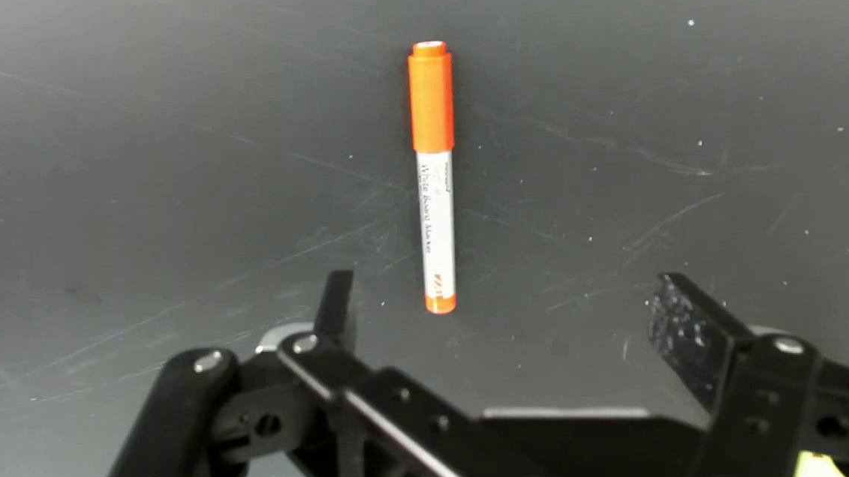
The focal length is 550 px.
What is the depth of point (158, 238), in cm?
29.8
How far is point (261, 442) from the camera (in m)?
0.115
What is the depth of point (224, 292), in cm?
31.2
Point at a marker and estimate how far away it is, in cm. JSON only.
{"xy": [429, 61], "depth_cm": 24.5}
